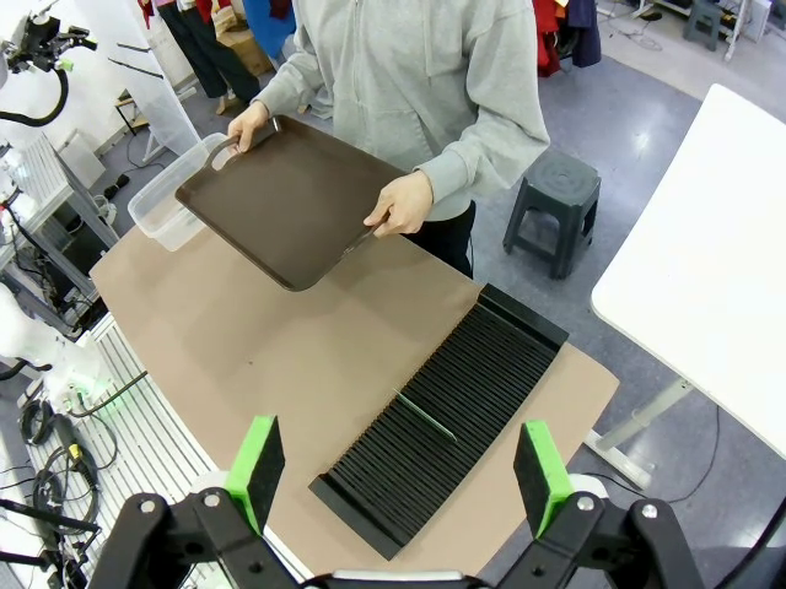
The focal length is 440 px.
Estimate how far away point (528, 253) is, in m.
1.899
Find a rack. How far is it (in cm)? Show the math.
Location: (479, 369)
Edges: (405, 384), (484, 453)
Apparent span = √((484 − 405)² + (453 − 384)²) = 105 px
Real span ≈ 17.7 cm
Distance from the camera = focal length × real span / apparent span = 440 × 17.7 / 105 = 74.2 cm
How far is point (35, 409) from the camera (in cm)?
97.5
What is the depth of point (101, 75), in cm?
245.6
